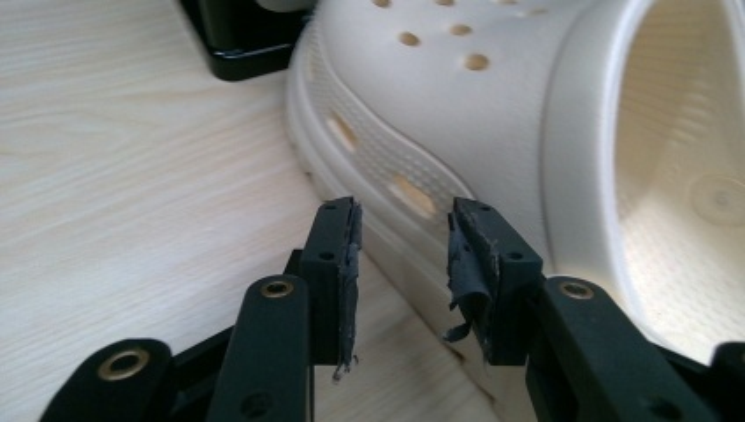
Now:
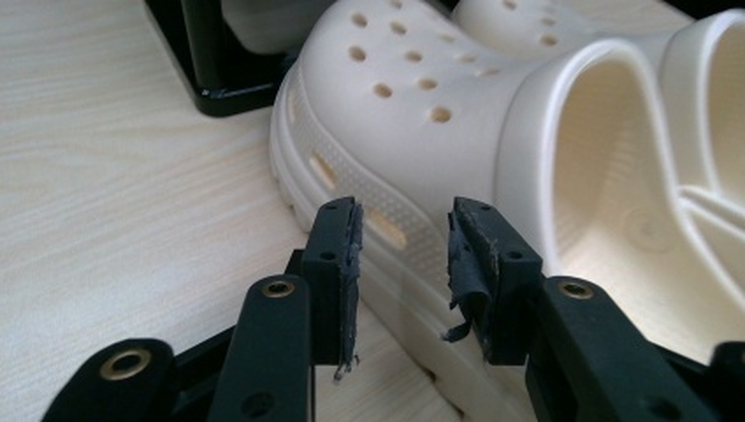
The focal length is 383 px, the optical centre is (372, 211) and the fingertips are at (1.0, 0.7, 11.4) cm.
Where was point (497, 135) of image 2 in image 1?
[546, 82]
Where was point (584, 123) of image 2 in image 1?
[644, 73]
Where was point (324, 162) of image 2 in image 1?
[343, 123]
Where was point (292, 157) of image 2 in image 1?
[309, 119]
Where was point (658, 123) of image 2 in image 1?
[741, 72]
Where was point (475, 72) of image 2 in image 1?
[517, 14]
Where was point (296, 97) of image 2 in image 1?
[313, 53]
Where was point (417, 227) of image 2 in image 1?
[447, 192]
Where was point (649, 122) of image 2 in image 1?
[734, 68]
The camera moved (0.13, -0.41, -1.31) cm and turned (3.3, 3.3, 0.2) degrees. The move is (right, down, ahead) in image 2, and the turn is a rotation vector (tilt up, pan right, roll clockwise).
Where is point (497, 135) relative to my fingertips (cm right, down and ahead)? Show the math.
Same point in image 1: (546, 82)
Lens distortion: small
Without the rotation = (546, 82) rotated by (-3.3, -3.3, -0.2) degrees = (517, 108)
Parallax in y = 108 − 135 = -27 px
Pixels from centre = 108 − 211 = -103 px
Depth = (focal length × move down − pixels from centre × move ahead) / parallax = (383 × (-0.41) − (-103) × (-1.31)) / (-27) = (-157.03 − 134.93) / (-27) = -291.96 / (-27) = 10.8 cm
Right of the camera = (x − centre x) × depth / focal length = (497 − 372) × 10.8 / 383 = 3.5 cm
Down from the camera = (y − centre y) × depth / focal length = (135 − 211) × 10.8 / 383 = -2.1 cm
From the fingertips = (right, down, depth) − fingertips = (3.5, -2.1, 10.8) − (1.0, 0.7, 11.4) = (2.5, -2.8, -0.6) cm
Between the fingers? no
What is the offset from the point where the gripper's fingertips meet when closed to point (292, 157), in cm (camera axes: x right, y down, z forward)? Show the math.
Same point in image 1: (309, 119)
Lens distortion: small
Without the rotation = (309, 119) rotated by (-3.3, -3.3, -0.2) degrees = (287, 141)
Parallax in y = 141 − 157 = -16 px
Pixels from centre = 141 − 211 = -70 px
Depth = (focal length × move down − pixels from centre × move ahead) / parallax = (383 × (-0.41) − (-70) × (-1.31)) / (-16) = (-157.03 − 91.7) / (-16) = -248.73 / (-16) = 15.5 cm
Right of the camera = (x − centre x) × depth / focal length = (292 − 372) × 15.5 / 383 = -3.2 cm
Down from the camera = (y − centre y) × depth / focal length = (157 − 211) × 15.5 / 383 = -2.2 cm
From the fingertips = (right, down, depth) − fingertips = (-3.2, -2.2, 15.5) − (1.0, 0.7, 11.4) = (-4.2, -2.9, 4.1) cm
Between the fingers? no
